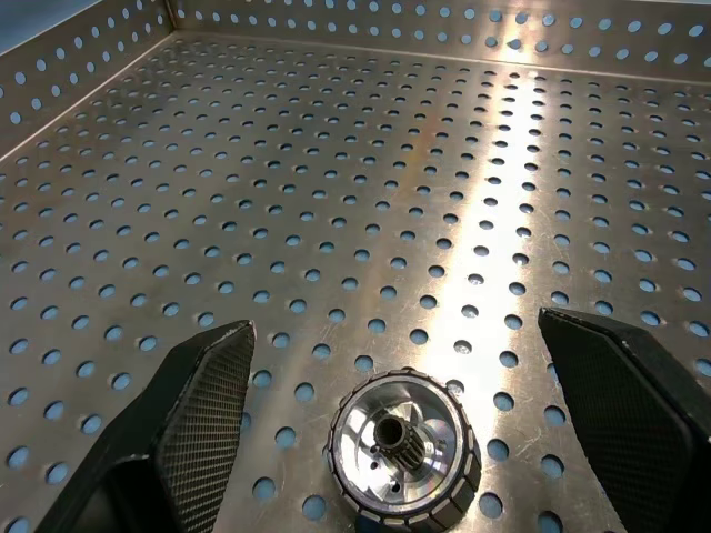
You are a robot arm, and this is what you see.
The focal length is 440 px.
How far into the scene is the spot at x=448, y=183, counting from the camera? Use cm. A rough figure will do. 24 cm
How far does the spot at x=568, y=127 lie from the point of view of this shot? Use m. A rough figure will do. 0.27 m
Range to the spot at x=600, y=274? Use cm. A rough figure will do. 20 cm
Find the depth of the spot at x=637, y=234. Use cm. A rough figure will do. 21 cm
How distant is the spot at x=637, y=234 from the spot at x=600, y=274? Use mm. 34 mm
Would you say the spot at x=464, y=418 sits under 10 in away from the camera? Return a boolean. True
